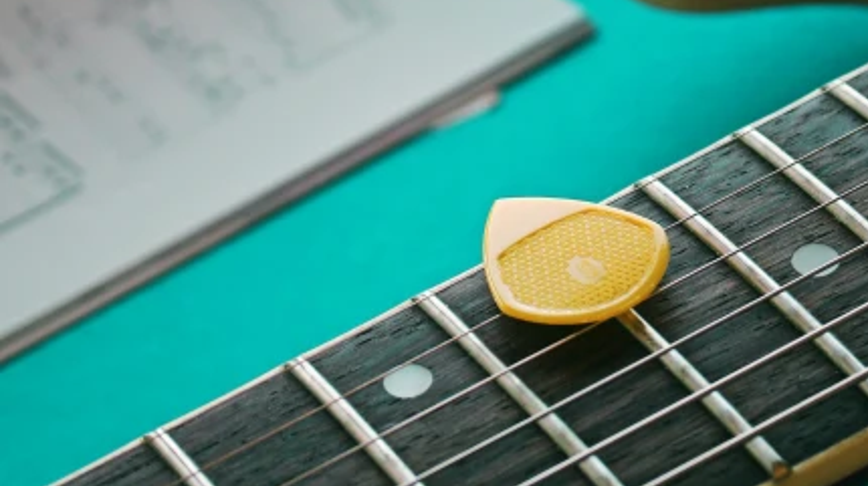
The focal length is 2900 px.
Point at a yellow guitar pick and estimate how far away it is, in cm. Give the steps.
Pixel: (570, 261)
Endpoints: (483, 257), (667, 263)
Size in pixels = √((667 − 483)² + (263 − 257)²) = 184 px
True size ≈ 2.7 cm
Depth = focal length × true size ÷ size in pixels = 2900 × 2.7 ÷ 184 = 42.6 cm
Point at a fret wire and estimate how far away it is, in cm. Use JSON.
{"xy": [408, 484], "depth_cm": 39.6}
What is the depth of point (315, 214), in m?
0.56
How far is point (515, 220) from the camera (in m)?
0.43
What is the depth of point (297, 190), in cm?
55.8
